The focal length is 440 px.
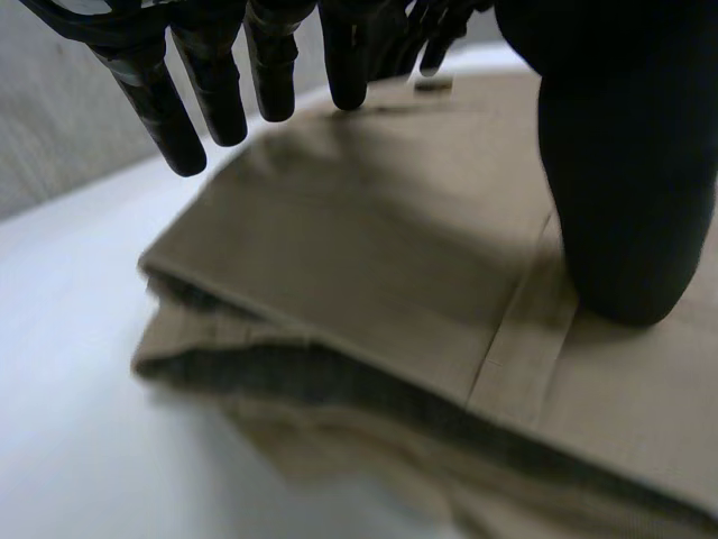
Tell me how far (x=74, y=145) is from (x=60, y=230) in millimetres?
178

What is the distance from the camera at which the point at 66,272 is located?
0.333 metres

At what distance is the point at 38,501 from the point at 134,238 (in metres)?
0.234

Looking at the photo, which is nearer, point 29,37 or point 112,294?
point 112,294

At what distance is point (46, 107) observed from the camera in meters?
0.518

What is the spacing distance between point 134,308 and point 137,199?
0.236 m

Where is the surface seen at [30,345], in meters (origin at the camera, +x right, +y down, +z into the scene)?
(-0.191, 0.042, 0.253)

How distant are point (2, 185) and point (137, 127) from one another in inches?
6.72

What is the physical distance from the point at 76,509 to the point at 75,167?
0.523 m

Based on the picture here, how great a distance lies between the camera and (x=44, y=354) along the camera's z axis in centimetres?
24.2

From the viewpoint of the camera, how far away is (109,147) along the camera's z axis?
22.61 inches

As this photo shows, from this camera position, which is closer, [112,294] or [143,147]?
[112,294]

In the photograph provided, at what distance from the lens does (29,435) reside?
19.1 cm

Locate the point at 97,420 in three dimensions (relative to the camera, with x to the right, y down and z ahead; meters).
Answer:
(-0.115, 0.064, 0.191)

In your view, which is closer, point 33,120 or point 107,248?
point 107,248

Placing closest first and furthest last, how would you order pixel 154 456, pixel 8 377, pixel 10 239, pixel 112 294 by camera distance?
1. pixel 154 456
2. pixel 8 377
3. pixel 112 294
4. pixel 10 239

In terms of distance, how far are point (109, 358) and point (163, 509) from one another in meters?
0.102

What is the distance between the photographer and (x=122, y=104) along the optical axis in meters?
0.572

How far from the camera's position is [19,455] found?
18.3 cm

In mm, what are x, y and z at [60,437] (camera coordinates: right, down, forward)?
(-129, 70, 187)

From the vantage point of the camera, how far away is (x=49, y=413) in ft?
0.657

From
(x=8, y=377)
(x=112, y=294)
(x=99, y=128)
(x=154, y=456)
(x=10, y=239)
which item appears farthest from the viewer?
(x=99, y=128)

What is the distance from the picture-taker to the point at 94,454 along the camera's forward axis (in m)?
0.176
